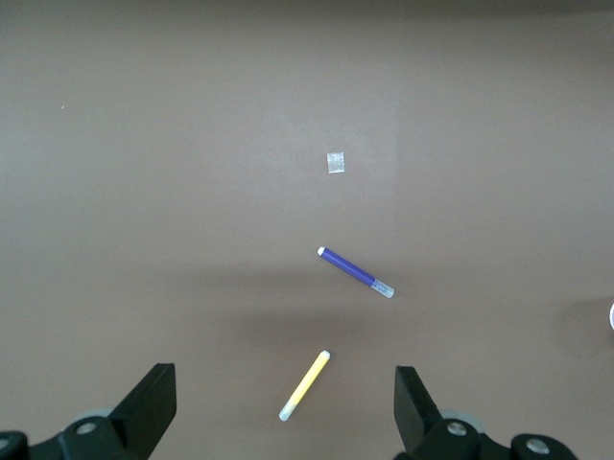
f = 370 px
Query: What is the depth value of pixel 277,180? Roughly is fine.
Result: 56 cm.
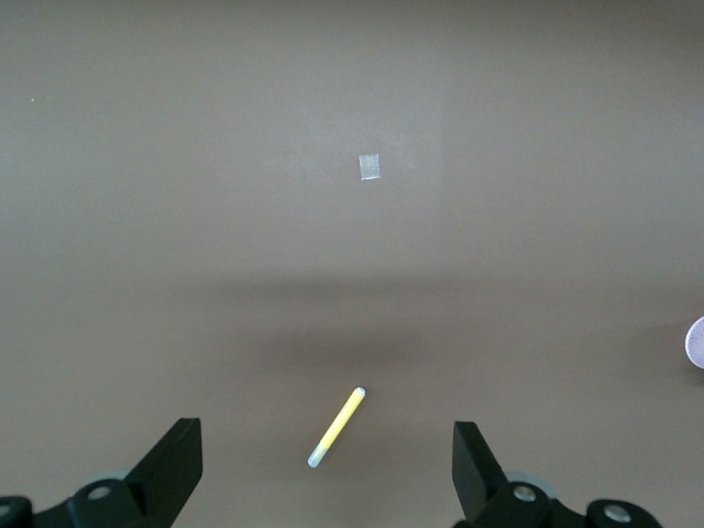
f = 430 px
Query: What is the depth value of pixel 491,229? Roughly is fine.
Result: 55 cm.
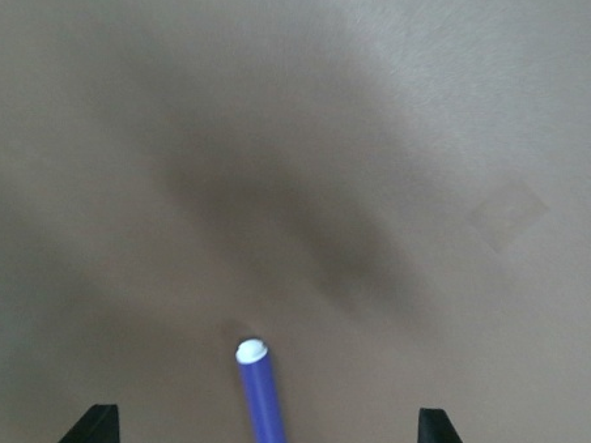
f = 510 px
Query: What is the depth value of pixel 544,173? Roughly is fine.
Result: 21 cm.
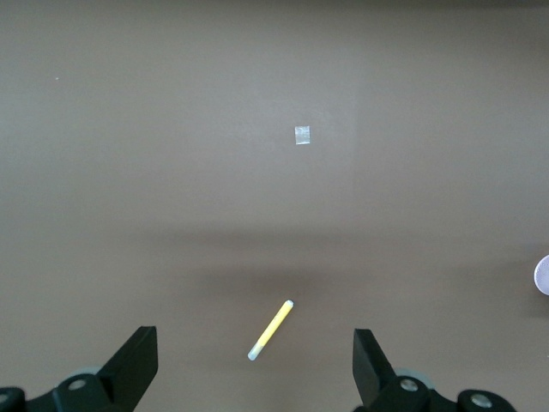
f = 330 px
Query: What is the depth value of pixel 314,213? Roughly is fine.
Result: 58 cm.
